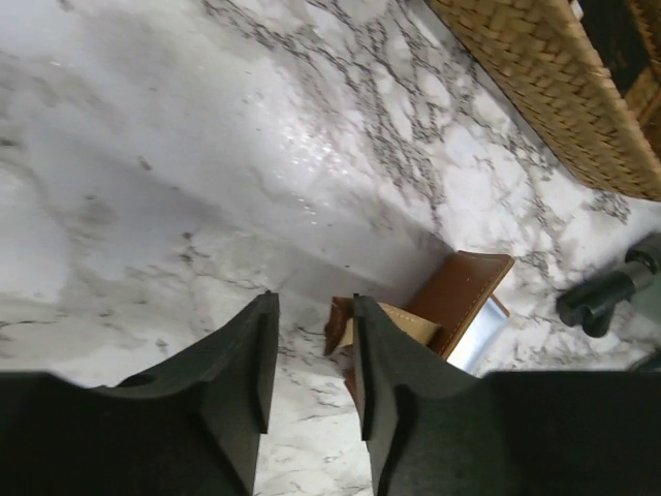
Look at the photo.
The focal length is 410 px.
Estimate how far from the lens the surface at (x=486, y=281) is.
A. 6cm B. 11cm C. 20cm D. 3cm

C

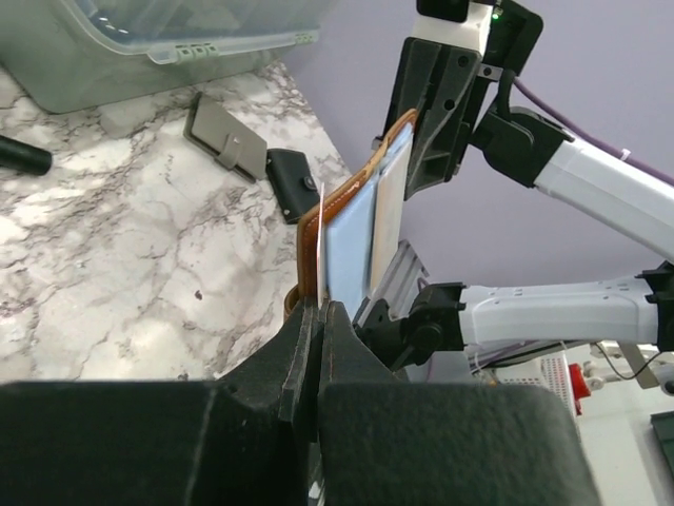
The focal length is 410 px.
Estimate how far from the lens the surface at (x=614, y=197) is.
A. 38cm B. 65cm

A

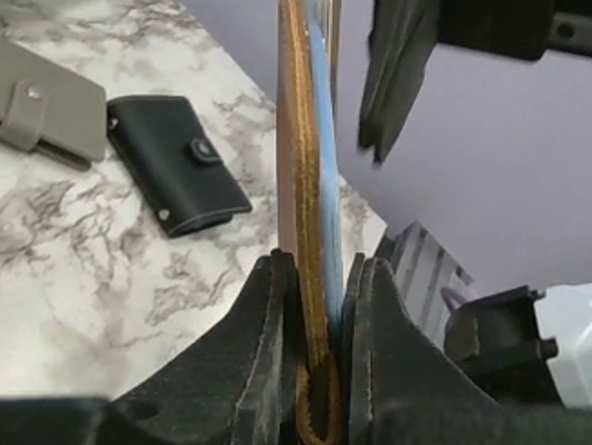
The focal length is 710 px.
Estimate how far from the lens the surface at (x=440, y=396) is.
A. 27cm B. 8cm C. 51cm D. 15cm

B

